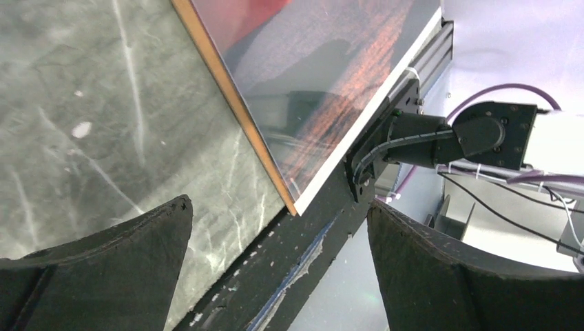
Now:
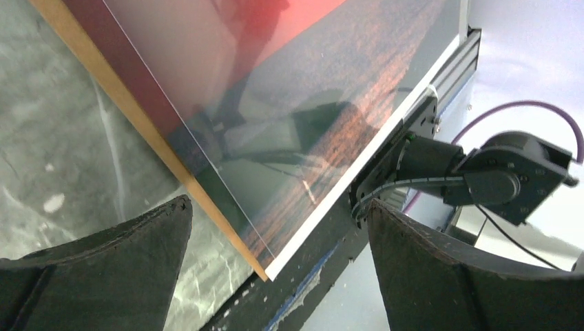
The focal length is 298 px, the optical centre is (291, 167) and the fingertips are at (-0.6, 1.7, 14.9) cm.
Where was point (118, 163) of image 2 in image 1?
[138, 98]
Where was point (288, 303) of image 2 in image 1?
[293, 272]
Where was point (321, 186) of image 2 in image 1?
[315, 157]
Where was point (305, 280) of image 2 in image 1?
[308, 249]
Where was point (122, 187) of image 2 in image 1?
[142, 124]
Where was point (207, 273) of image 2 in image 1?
[218, 226]
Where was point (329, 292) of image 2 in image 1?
[331, 265]
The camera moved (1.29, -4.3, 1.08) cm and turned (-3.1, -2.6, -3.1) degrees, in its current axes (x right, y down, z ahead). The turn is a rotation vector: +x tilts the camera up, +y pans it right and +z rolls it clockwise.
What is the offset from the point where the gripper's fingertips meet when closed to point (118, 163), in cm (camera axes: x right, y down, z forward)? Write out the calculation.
In image 1: (138, 98)
Lens distortion: small
With the camera's turn undone = (138, 98) rotated by (3.1, 2.6, 3.1) degrees = (157, 75)
Parallax in y = 75 - 163 = -88 px
Pixels from centre = 75 - 167 = -92 px
Depth = (focal length × move down - pixels from centre × move ahead) / parallax = (298 × (-4.3) - (-92) × 1.08) / (-88) = (-1281.4 - (-99.36)) / (-88) = -1182.04 / (-88) = 13.4 cm
Right of the camera = (x - centre x) × depth / focal length = (118 - 291) × 13.4 / 298 = -7.8 cm
Down from the camera = (y - centre y) × depth / focal length = (163 - 167) × 13.4 / 298 = -0.2 cm
From the fingertips = (right, down, depth) - fingertips = (-7.8, -0.2, 13.4) - (-0.6, 1.7, 14.9) = (-7.2, -1.9, -1.5) cm
If I closed now, would that point be between the fingertips? no
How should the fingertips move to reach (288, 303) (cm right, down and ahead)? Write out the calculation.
In image 1: (293, 272)
Lens distortion: small
With the camera's turn undone = (293, 272) rotated by (3.1, 2.6, 3.1) degrees = (301, 255)
Parallax in y = 255 - 303 = -48 px
Pixels from centre = 255 - 167 = 88 px
Depth = (focal length × move down - pixels from centre × move ahead) / parallax = (298 × (-4.3) - 88 × 1.08) / (-48) = (-1281.4 - 95.04) / (-48) = -1376.44 / (-48) = 28.7 cm
Right of the camera = (x - centre x) × depth / focal length = (288 - 291) × 28.7 / 298 = -0.3 cm
Down from the camera = (y - centre y) × depth / focal length = (303 - 167) × 28.7 / 298 = 13.1 cm
From the fingertips = (right, down, depth) - fingertips = (-0.3, 13.1, 28.7) - (-0.6, 1.7, 14.9) = (0.3, 11.4, 13.8) cm
If I closed now, would that point be between the fingertips? no
